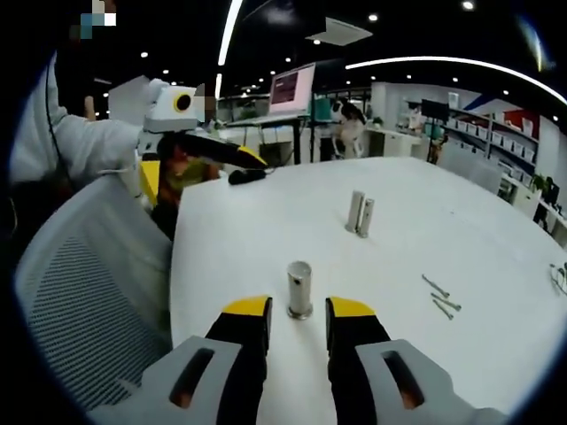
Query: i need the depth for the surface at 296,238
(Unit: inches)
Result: 11.2 in
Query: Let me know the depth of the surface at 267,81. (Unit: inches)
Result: 164.9 in
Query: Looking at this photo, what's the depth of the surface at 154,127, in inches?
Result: 6.5 in
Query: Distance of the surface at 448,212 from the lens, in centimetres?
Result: 34.5 cm
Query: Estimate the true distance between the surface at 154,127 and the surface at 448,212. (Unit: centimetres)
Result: 59.5 cm
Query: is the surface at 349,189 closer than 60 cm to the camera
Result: yes
